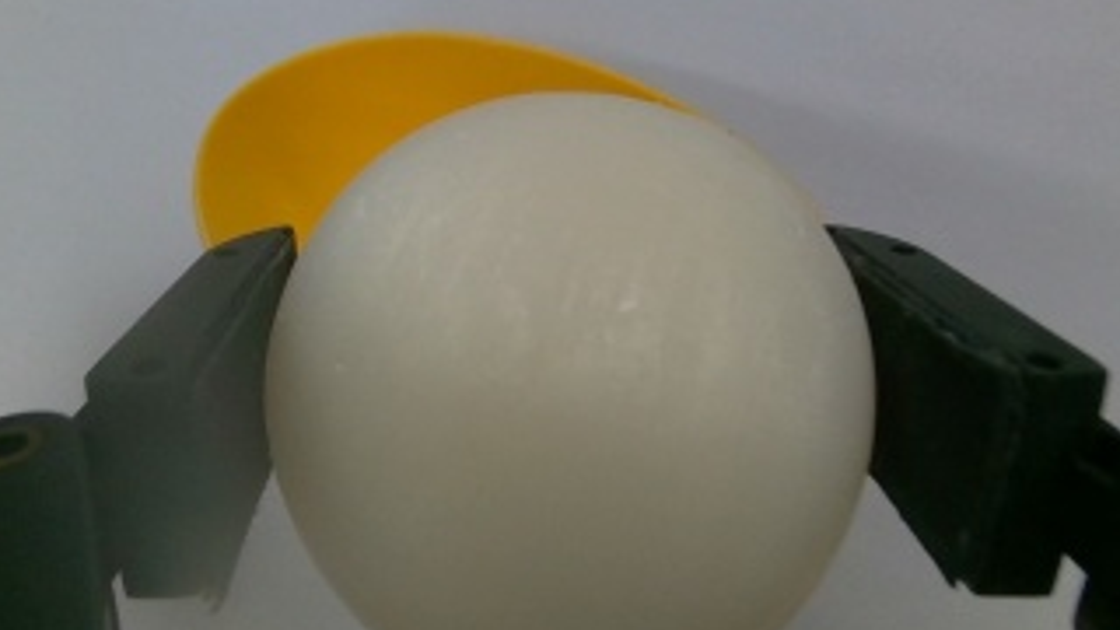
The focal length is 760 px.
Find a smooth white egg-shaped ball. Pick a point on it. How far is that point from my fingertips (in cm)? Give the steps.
Where the fingertips would meet: at (548, 271), depth ≈ 11.2 cm
Smooth white egg-shaped ball: at (568, 351), depth ≈ 7.0 cm
Ahead = object depth − fingertip depth = 7.0 − 11.2 = -4.2 cm
Right of the fingertips ≈ -0.1 cm
Down from the fingertips ≈ 0.5 cm
Total distance = √(ahead² + right² + down²) = √((-4.2)² + (-0.1)² + 0.5²) = 4.2 cm
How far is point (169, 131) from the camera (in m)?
0.222
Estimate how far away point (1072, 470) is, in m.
0.066
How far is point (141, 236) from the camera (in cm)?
21.1
